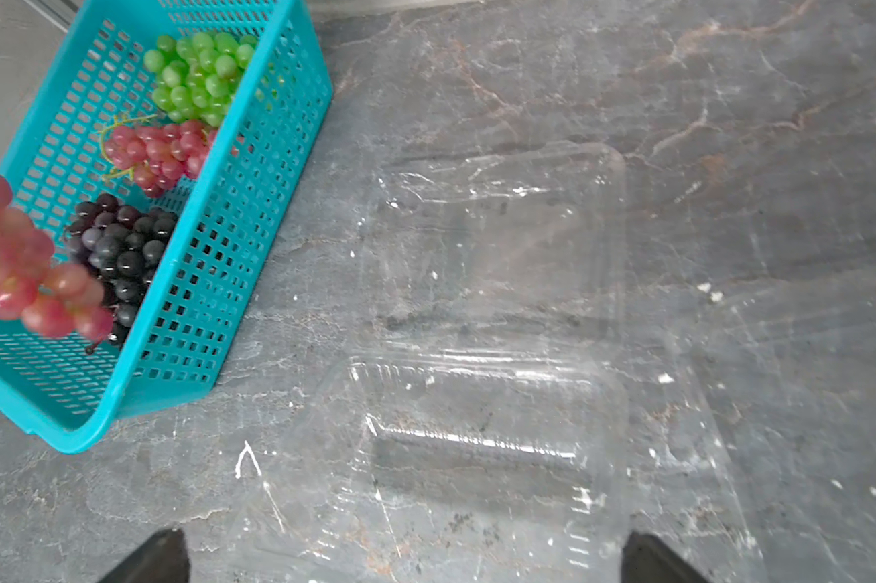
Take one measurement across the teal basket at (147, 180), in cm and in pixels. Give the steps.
Physical size: about 24.1 cm
Opposite edges: (24, 121), (273, 240)
Apparent size = sqrt((273 - 24)^2 + (240 - 121)^2) = 276 px
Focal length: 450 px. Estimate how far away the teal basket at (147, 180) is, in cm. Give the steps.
Distance from the camera = focal length * physical size / apparent size = 450 * 24.1 / 276 = 39.3 cm
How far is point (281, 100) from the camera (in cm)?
33.7
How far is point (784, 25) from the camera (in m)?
0.28
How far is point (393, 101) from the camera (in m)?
0.38
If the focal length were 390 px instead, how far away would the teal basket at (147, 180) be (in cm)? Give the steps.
Distance from the camera = focal length * physical size / apparent size = 390 * 24.1 / 276 = 34.1 cm
